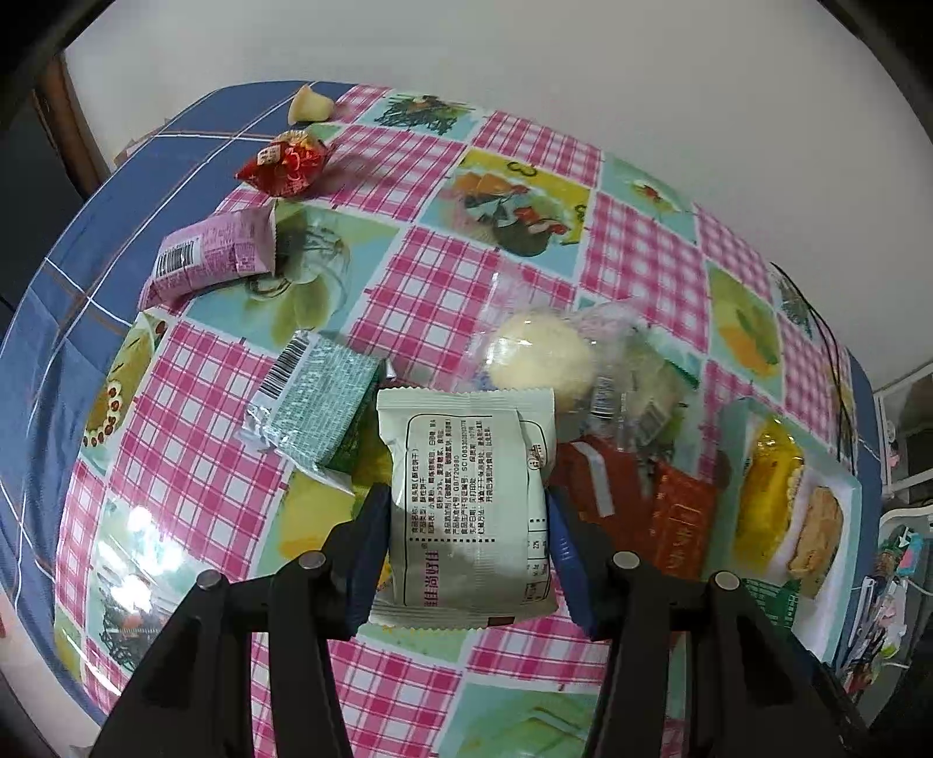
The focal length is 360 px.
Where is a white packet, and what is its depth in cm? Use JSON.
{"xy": [467, 502], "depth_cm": 10.3}
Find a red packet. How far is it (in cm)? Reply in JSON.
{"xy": [601, 484], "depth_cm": 17.0}
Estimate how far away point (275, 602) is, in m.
0.057
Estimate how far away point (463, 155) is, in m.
0.262
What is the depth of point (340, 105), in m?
0.273
